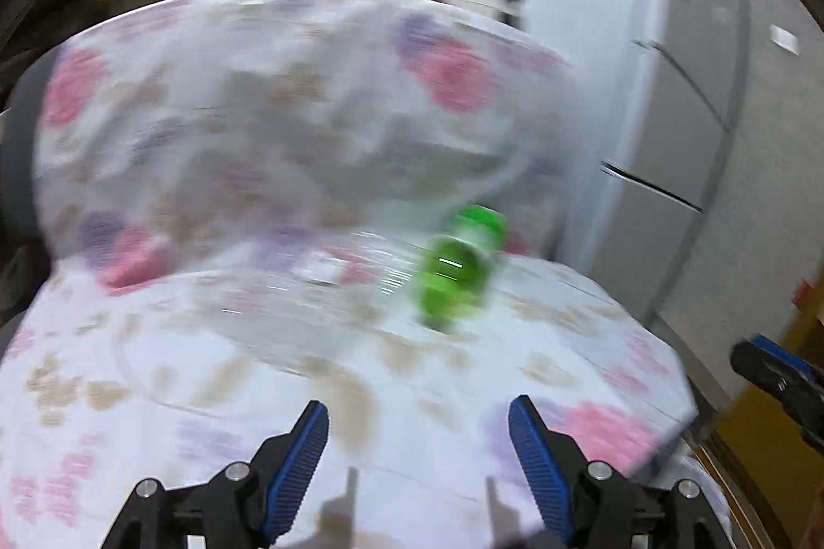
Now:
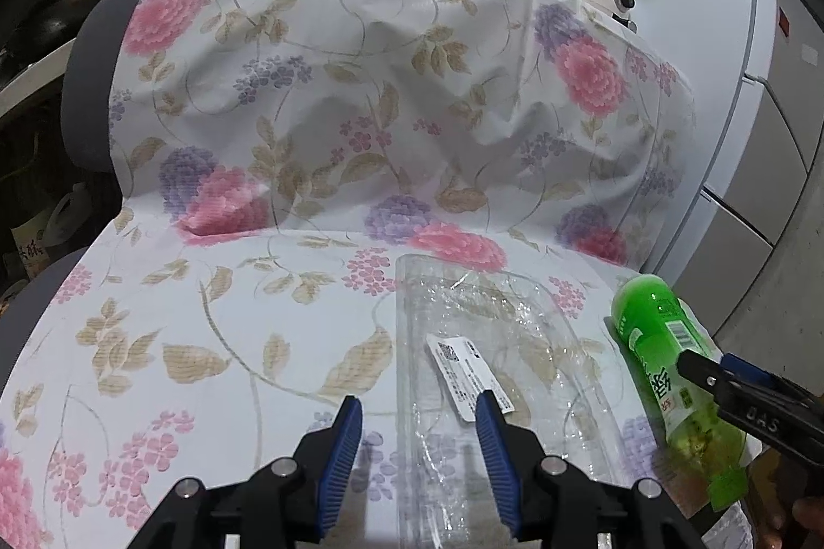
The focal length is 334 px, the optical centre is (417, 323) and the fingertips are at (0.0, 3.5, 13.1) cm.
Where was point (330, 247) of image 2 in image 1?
[219, 284]
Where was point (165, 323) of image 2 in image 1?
[91, 366]
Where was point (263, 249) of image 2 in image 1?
[164, 293]
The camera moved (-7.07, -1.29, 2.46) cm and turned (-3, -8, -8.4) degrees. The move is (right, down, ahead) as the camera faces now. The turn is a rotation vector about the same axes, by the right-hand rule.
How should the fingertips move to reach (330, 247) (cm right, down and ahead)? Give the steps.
In image 1: (219, 284)
Lens distortion: too large to triangulate
Depth by eye ≈ 29.1 cm
Right of the camera ≈ -7.9 cm
Down from the camera ≈ -6.8 cm
Offset = (right, down, depth) - fingertips = (-7.9, -6.8, 29.1) - (0.0, 3.5, 13.1) = (-7.9, -10.3, 16.0) cm
Would closing now pinch that exact spot? no
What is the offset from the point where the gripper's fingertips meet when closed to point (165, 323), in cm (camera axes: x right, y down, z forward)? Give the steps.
In image 1: (91, 366)
Lens distortion: too large to triangulate
Depth by eye ≈ 19.1 cm
Right of the camera ≈ -18.2 cm
Down from the camera ≈ 0.0 cm
Offset = (right, down, depth) - fingertips = (-18.2, 0.0, 19.1) - (0.0, 3.5, 13.1) = (-18.2, -3.5, 6.0) cm
Would closing now pinch that exact spot? no
